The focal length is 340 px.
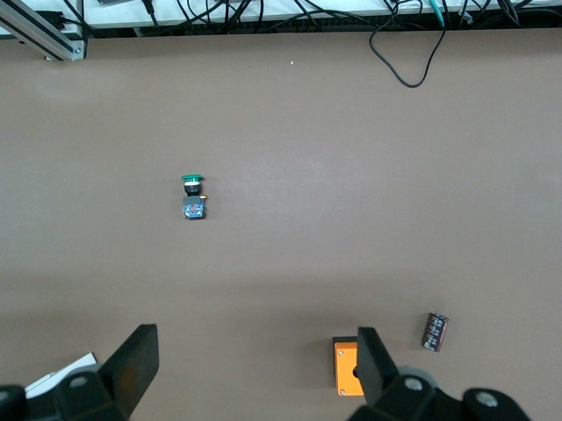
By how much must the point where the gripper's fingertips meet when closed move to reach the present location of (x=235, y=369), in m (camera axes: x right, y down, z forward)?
(-0.078, 0.235, 0.467)

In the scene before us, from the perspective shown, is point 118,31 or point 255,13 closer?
point 255,13

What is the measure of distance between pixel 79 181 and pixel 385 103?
0.60m

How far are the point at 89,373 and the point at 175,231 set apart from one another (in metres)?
0.55

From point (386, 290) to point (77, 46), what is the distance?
747 millimetres

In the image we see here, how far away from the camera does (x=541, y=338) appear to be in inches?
24.16

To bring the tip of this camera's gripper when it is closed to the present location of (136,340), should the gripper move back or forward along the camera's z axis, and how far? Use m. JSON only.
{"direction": "back", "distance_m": 0.032}

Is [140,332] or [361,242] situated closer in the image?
[140,332]

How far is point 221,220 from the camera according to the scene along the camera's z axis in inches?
25.18

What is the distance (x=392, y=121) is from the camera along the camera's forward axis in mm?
632

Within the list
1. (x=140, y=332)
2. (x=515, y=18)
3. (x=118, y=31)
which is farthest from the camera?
(x=118, y=31)

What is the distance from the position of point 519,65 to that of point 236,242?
62.2 centimetres

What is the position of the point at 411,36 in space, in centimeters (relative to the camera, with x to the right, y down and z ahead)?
(24.1, -33.1, 63.4)

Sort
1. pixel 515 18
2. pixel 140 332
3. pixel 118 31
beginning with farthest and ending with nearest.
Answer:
1. pixel 118 31
2. pixel 515 18
3. pixel 140 332

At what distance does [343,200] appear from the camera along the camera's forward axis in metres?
0.63

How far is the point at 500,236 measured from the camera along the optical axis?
0.62 meters

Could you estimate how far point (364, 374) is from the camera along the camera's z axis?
0.13 meters

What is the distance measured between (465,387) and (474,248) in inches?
10.02

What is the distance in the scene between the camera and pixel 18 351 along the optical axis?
2.116 feet

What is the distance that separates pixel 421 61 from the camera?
0.63 m

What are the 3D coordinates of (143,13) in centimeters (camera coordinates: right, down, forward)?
(-25.9, -36.8, 62.4)

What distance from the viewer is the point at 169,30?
64.3cm

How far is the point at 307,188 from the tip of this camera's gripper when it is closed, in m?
0.49

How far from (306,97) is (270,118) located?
0.08 meters

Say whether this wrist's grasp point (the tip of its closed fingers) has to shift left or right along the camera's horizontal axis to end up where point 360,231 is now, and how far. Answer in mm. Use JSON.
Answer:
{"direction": "right", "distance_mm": 154}

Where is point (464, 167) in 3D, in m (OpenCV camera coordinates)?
(0.337, -0.082, 0.626)

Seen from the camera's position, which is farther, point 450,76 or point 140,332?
point 450,76
